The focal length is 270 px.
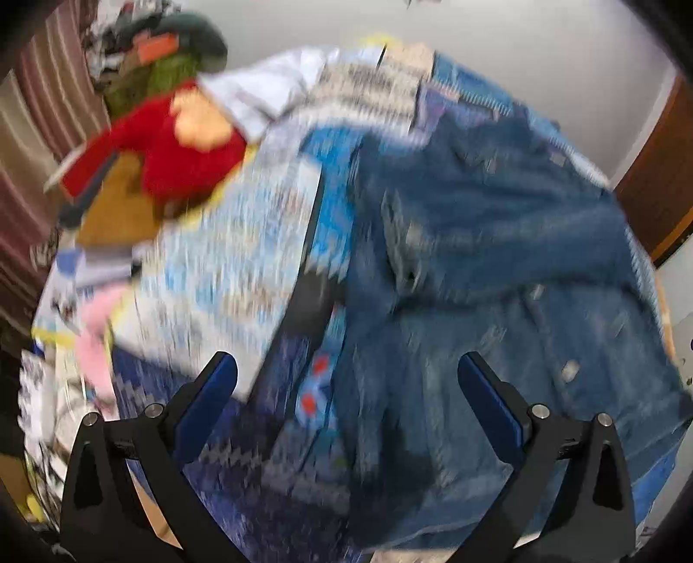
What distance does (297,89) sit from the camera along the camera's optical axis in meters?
0.45

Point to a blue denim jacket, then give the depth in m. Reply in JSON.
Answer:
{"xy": [498, 269], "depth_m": 0.277}

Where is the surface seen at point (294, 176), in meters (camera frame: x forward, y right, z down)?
(0.268, -0.058, -0.110)

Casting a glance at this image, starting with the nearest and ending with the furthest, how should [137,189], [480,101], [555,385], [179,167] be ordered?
1. [555,385]
2. [179,167]
3. [137,189]
4. [480,101]

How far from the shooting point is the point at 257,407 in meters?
0.18

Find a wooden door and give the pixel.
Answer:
(663, 173)

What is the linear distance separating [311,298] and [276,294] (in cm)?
2.8

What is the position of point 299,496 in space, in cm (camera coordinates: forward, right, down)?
(16.5, -4.0, 18.2)

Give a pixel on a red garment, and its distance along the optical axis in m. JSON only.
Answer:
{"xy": [173, 152], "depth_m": 0.293}

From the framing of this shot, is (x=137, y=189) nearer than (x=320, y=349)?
No

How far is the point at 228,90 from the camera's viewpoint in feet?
1.20

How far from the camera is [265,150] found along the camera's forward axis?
0.34 metres

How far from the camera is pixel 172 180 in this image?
29.1 cm

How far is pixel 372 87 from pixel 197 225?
1.484 feet

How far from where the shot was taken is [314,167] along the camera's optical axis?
11.25 inches

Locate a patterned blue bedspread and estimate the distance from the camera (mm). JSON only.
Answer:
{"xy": [225, 277], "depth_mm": 186}

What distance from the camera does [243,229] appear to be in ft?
0.78

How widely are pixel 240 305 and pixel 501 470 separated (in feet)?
0.79

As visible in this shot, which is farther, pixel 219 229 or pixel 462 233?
pixel 462 233

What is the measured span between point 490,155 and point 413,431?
1.259 feet

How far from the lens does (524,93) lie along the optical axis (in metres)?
1.06
